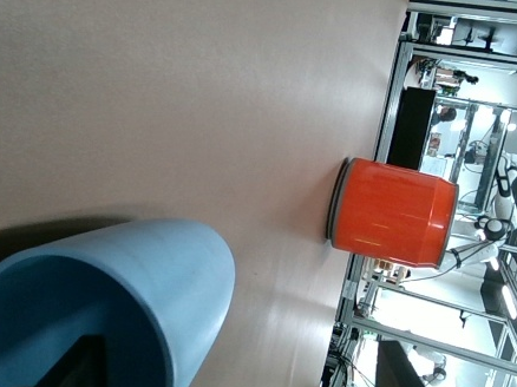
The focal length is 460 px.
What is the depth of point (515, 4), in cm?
109.7
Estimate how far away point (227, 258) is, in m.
0.226
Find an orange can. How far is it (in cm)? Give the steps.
Location: (391, 212)
Edge pixels: (333, 199), (449, 228)
Apparent size = √((449 − 333)² + (228 − 199)²) = 120 px
Actual size ≈ 20.1 cm
Distance from the camera = focal length × actual size ÷ apparent size = 460 × 20.1 ÷ 120 = 77.0 cm
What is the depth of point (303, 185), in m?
0.599
